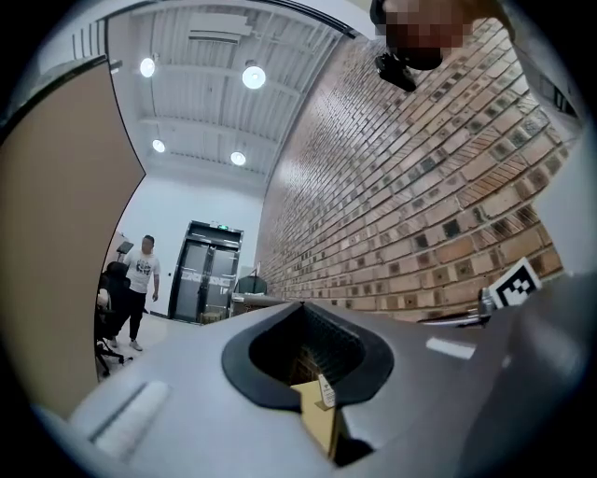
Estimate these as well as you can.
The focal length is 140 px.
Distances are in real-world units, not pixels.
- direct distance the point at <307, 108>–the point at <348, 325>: 342.0 centimetres.
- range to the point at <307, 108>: 224.7 centimetres.
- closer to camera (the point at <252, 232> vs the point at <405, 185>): The point at <405, 185>.
